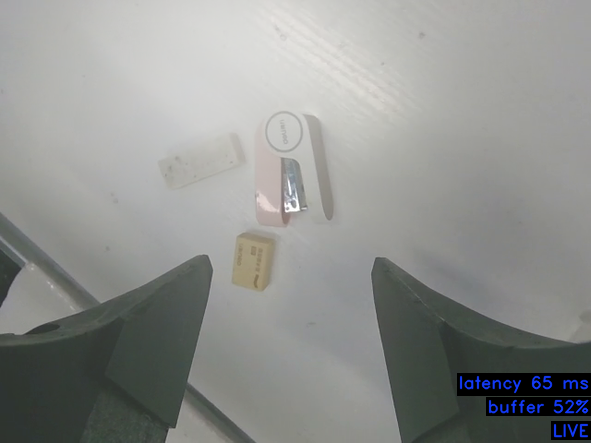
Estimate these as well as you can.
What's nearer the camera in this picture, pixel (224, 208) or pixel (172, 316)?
pixel (172, 316)
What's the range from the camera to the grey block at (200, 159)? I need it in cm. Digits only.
22.1
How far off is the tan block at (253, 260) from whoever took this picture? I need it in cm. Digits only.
22.5
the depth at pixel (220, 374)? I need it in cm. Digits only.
26.6
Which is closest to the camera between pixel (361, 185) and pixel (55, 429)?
pixel (55, 429)
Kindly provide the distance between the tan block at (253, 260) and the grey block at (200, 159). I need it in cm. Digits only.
7.0
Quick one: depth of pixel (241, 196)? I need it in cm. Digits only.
23.0
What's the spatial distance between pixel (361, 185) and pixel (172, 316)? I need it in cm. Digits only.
13.2
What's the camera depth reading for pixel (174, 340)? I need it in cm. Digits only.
11.1
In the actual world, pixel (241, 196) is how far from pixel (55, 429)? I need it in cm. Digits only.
17.4
